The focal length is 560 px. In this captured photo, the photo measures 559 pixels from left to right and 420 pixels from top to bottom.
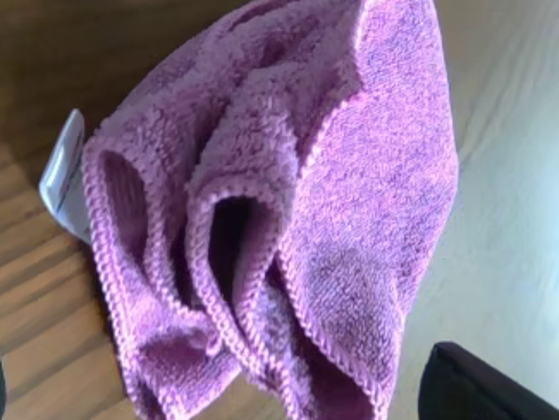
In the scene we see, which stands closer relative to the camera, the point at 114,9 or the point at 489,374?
the point at 489,374

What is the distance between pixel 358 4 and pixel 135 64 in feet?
0.208

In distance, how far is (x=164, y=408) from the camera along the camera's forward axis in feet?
0.483

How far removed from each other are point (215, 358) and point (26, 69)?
0.091 meters

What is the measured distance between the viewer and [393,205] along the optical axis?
18.4cm

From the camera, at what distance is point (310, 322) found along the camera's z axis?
139 mm

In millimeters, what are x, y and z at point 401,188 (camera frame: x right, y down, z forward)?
(39, -7, 187)

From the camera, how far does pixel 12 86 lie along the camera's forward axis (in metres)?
0.124

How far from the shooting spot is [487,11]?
0.386 meters

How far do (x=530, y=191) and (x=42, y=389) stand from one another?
1.409ft

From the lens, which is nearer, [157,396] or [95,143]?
[95,143]

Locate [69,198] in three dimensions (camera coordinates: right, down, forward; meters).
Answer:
(-0.054, -0.003, 0.137)

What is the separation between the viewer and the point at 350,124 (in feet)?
0.526

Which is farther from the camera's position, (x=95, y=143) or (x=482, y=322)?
(x=482, y=322)

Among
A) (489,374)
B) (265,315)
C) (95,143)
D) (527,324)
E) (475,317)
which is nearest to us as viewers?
(489,374)

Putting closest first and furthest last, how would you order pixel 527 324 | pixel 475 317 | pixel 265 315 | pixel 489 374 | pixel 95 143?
pixel 489 374, pixel 95 143, pixel 265 315, pixel 475 317, pixel 527 324

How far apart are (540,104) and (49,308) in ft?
1.530

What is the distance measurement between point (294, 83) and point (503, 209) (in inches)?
12.91

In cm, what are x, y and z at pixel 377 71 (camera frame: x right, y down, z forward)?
(2.8, -4.1, 16.8)

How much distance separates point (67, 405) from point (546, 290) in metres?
0.468

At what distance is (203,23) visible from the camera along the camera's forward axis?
17.5 cm

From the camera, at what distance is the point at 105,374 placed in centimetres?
15.0

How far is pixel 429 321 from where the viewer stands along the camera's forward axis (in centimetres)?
32.0
